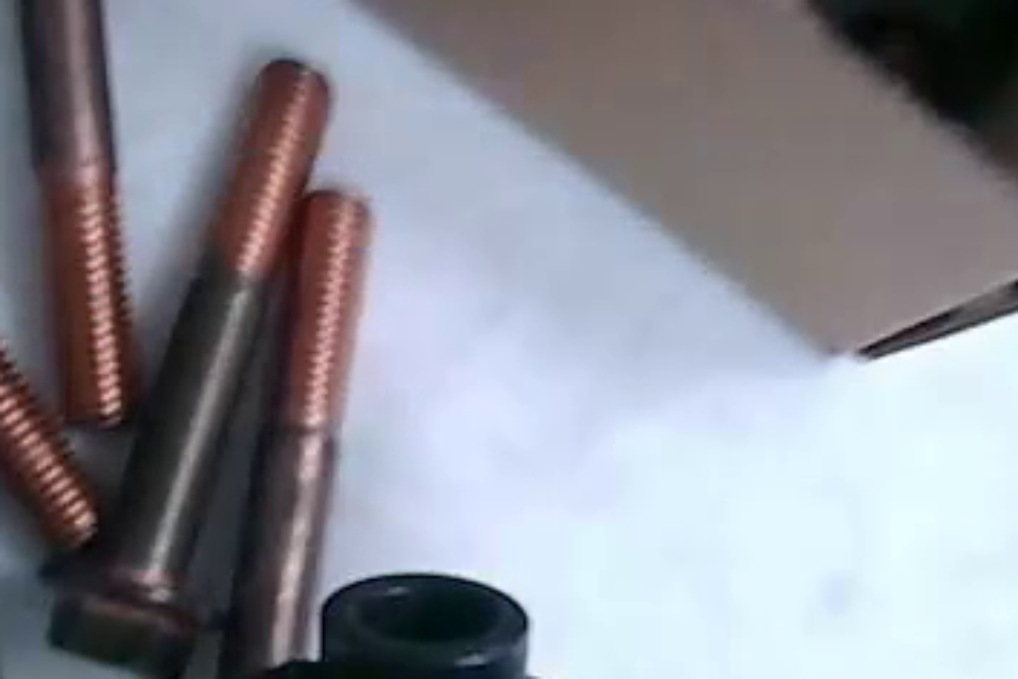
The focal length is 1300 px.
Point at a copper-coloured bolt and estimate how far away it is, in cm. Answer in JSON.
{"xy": [122, 611], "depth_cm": 14.1}
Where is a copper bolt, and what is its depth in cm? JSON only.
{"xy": [294, 473], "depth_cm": 15.2}
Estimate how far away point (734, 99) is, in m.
0.137
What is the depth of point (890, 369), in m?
0.177
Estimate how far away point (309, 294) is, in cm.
15.5
